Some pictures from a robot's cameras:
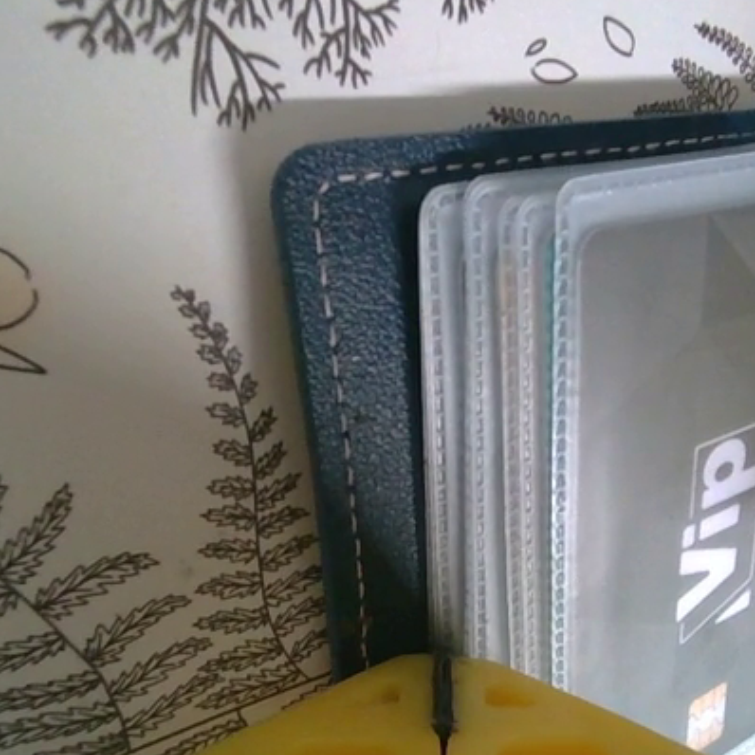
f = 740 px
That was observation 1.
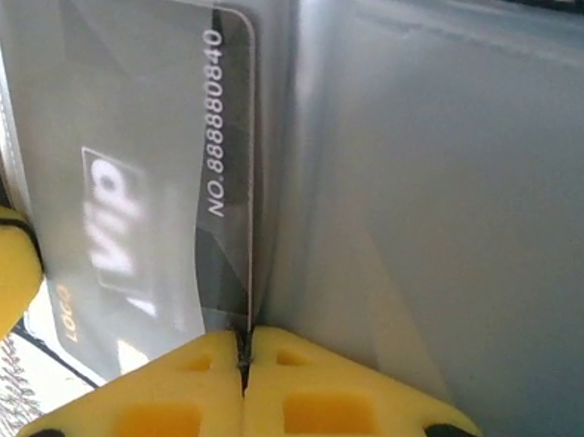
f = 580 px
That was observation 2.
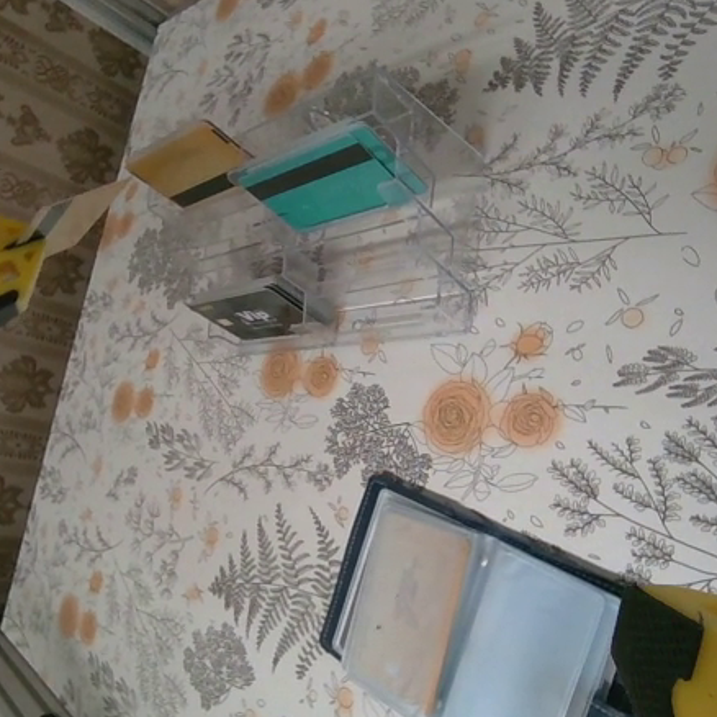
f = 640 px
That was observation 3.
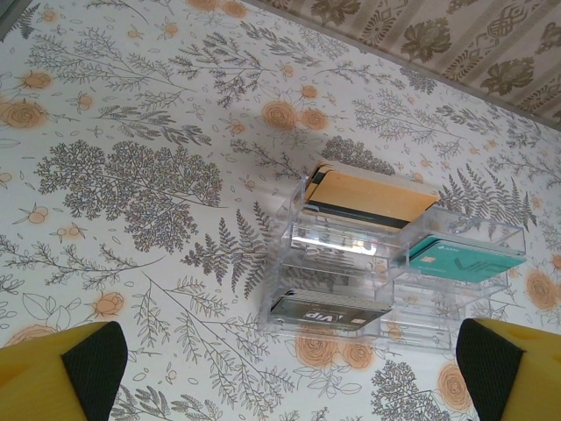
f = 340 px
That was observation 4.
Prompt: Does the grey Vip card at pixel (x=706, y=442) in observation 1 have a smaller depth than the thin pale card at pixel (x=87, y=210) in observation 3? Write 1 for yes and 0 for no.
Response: 1

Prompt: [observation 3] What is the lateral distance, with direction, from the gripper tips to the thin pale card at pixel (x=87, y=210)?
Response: left by 11 centimeters

